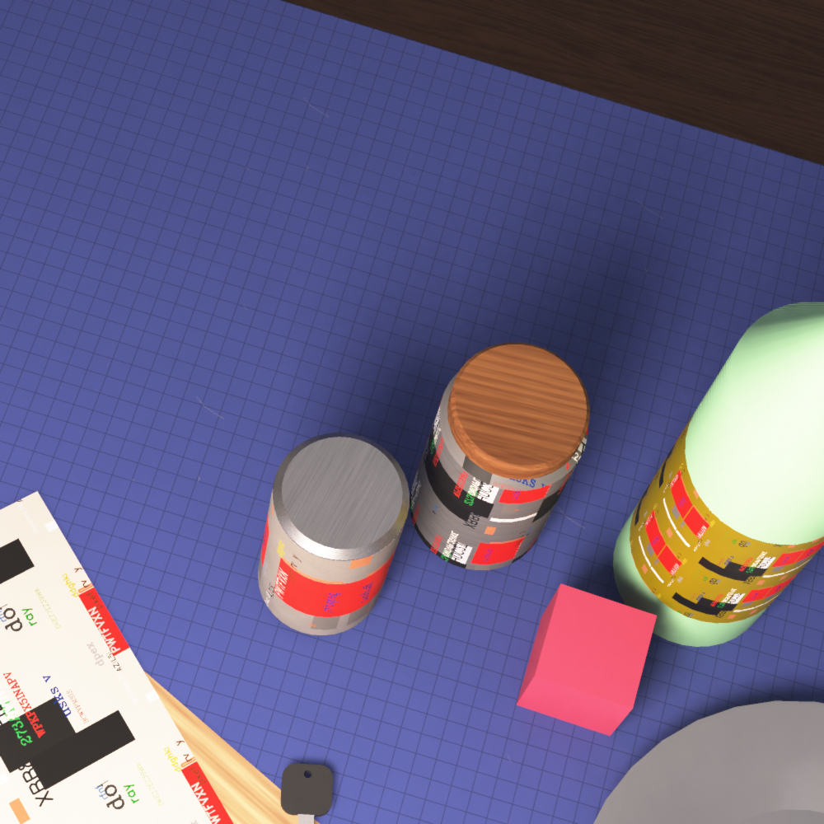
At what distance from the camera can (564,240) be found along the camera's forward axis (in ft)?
3.854

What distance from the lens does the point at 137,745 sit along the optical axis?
1017 mm

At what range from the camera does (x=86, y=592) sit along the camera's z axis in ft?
3.435

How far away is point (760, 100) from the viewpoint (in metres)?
2.055

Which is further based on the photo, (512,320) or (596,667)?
(512,320)

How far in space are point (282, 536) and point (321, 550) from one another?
24mm

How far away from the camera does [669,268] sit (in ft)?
3.860

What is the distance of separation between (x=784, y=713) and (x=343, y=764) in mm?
232

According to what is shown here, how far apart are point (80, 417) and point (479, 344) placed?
0.228 metres

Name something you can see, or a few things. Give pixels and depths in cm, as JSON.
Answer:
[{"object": "block", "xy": [587, 660], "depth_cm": 101.4}, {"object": "can", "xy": [331, 532], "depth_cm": 94.9}]

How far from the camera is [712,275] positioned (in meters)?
1.178

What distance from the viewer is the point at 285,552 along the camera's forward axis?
969mm

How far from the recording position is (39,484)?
1.069m

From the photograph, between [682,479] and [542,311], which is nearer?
[682,479]

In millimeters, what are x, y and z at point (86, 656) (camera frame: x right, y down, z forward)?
(-167, 126, 1033)

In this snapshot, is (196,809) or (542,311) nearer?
(196,809)

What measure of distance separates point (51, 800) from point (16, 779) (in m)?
0.021

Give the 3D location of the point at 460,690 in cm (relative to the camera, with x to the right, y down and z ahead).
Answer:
(2.5, 14.6, 105.2)
